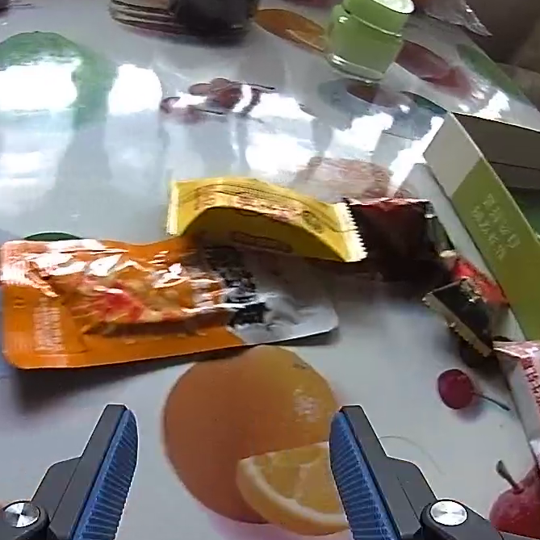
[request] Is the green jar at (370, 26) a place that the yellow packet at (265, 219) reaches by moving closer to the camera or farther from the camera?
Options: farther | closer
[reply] farther
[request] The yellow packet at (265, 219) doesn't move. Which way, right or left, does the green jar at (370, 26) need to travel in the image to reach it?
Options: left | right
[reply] left
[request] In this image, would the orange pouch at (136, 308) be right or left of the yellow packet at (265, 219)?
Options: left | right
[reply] left
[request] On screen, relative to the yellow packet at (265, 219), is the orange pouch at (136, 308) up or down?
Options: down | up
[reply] down
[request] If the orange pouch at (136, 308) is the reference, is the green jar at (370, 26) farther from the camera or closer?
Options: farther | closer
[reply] farther
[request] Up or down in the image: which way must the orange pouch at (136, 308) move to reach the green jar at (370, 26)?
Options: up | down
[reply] up
